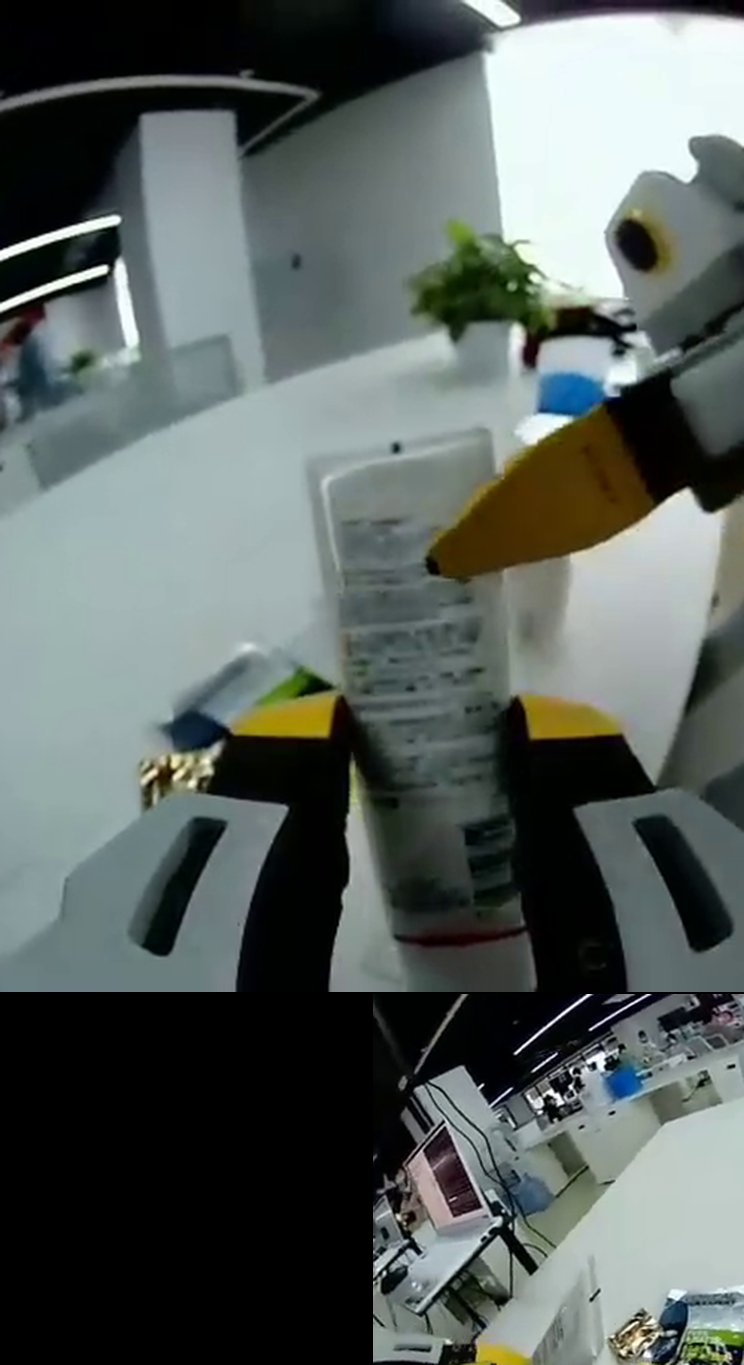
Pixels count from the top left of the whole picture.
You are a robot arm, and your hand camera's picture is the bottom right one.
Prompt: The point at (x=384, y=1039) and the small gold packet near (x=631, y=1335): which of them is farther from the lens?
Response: the point at (x=384, y=1039)

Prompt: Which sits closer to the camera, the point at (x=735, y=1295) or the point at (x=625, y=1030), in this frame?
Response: the point at (x=735, y=1295)

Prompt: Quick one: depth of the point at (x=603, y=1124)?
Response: around 293 centimeters

